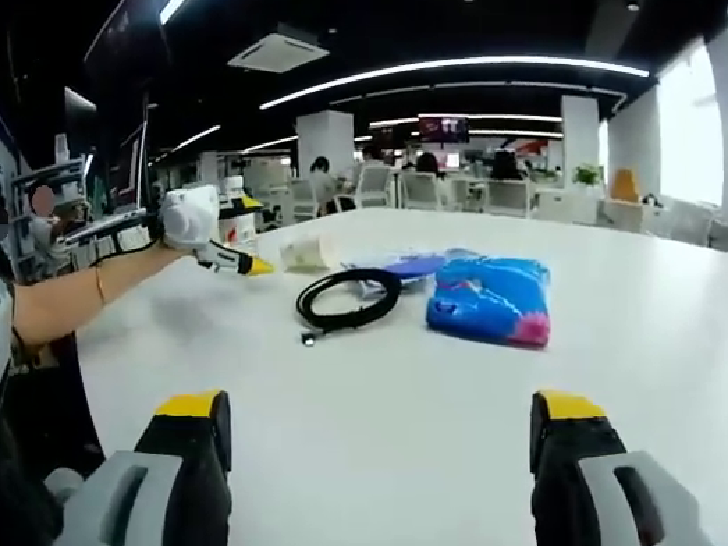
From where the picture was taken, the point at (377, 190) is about 3.11 m away.
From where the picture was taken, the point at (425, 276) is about 0.41 m away.
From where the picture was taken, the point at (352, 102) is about 4.95 m away.
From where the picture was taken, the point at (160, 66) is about 2.43 m away.
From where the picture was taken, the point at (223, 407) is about 0.09 m away.
